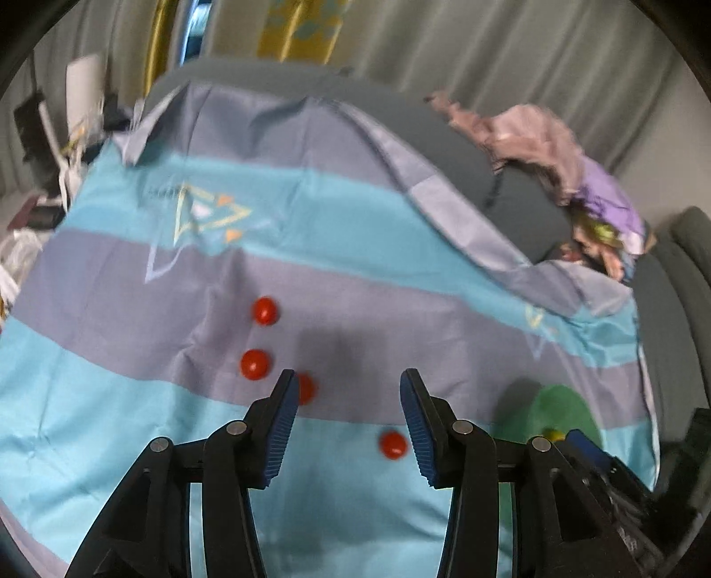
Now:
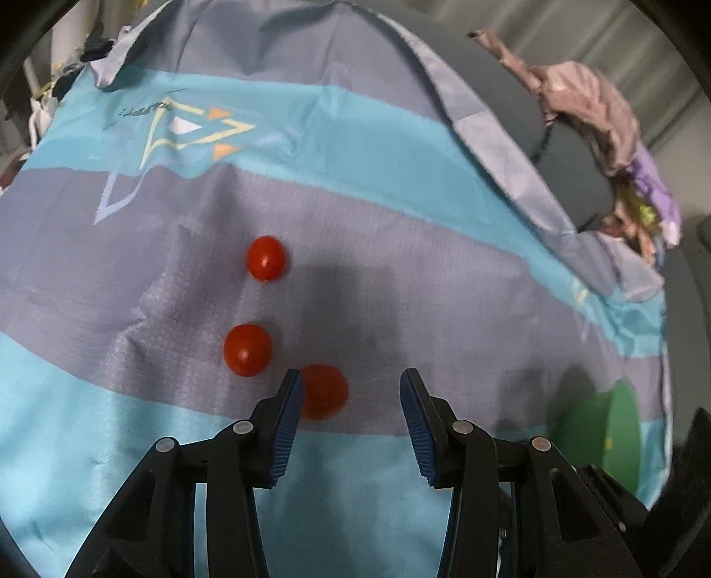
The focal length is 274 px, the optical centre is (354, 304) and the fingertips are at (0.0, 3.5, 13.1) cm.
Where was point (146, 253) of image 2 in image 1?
[190, 306]
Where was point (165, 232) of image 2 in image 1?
[202, 293]
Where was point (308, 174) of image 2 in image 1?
[292, 253]
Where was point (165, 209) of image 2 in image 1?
[199, 278]
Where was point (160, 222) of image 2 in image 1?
[196, 286]
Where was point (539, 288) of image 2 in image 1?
[481, 319]
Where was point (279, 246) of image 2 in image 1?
[273, 303]
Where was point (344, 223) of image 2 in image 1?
[317, 287]
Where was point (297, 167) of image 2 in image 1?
[284, 248]
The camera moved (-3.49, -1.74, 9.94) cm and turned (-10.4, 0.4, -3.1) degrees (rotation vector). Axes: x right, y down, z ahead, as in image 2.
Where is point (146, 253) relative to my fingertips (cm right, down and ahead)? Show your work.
In image 1: (190, 306)
Lens distortion: too large to triangulate
Depth ≈ 12.7 cm
Right of the camera ≈ -12.4 cm
Down from the camera ≈ -3.1 cm
From the fingertips = (right, down, depth) - fingertips = (-12.4, -3.1, 12.7) - (0.0, 3.5, 13.1) = (-12.4, -6.6, -0.4) cm
Between the fingers? no
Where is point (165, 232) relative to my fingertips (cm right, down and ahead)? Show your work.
In image 1: (202, 293)
Lens distortion: too large to triangulate
Depth ≈ 13.0 cm
Right of the camera ≈ -11.2 cm
Down from the camera ≈ -4.3 cm
From the fingertips = (right, down, depth) - fingertips = (-11.2, -4.3, 13.0) - (0.0, 3.5, 13.1) = (-11.2, -7.8, -0.1) cm
Between the fingers? no
